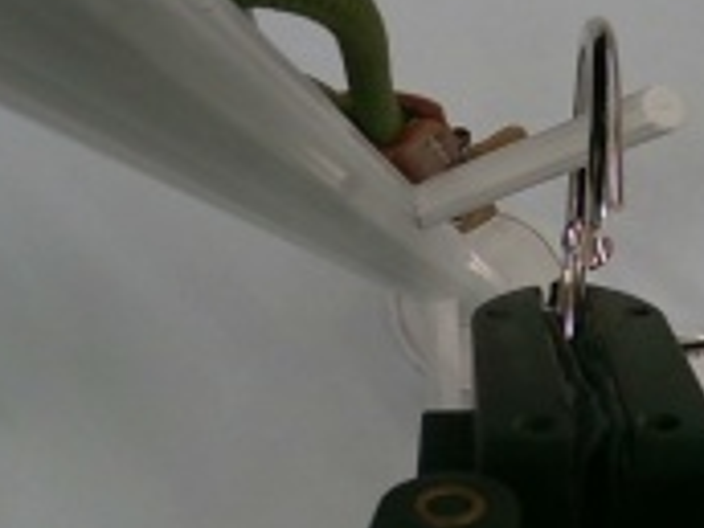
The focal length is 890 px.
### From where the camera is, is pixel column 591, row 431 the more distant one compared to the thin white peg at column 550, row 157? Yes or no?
No.

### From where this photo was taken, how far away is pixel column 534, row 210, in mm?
I'd estimate 288 mm.

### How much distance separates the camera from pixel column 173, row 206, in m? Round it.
Its depth is about 0.33 m.

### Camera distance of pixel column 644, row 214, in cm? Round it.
Maybe 28 cm.

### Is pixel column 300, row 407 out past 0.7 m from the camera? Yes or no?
No.

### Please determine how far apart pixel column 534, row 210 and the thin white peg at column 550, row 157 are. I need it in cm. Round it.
About 17 cm, straight-line.

